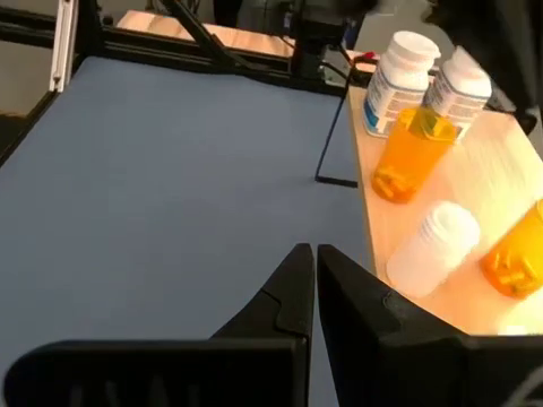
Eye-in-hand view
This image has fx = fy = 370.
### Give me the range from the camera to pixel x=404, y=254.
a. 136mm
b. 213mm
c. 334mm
b

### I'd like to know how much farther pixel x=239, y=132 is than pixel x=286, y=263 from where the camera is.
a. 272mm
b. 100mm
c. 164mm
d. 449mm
d

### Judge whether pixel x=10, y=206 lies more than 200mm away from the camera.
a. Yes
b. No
a

